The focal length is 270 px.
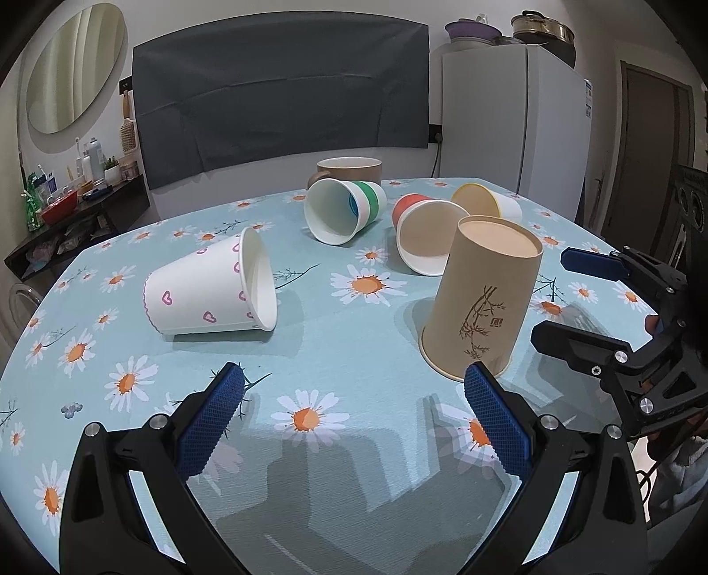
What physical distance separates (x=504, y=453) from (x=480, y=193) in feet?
0.89

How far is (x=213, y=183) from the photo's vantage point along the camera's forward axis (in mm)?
854

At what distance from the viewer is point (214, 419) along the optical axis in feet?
0.26

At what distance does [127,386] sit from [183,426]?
14.1 centimetres

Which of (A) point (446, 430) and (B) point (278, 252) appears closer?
(A) point (446, 430)

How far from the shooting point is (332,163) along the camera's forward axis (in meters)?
0.41

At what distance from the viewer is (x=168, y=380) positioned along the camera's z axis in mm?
150

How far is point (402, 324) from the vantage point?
0.651 ft

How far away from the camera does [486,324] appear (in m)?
0.13

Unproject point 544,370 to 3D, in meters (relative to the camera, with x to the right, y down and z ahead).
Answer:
(0.135, 0.058, 0.152)

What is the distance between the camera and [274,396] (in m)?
0.15

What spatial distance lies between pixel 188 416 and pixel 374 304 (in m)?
0.17

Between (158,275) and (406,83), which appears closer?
(158,275)

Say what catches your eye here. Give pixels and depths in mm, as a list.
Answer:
- table (354, 363): 170 mm

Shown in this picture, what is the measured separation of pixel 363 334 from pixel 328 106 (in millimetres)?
952

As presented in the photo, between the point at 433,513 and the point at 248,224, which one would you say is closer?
the point at 433,513

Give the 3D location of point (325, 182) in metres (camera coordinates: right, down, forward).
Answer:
(-0.029, -0.113, 0.275)

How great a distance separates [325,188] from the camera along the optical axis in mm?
288
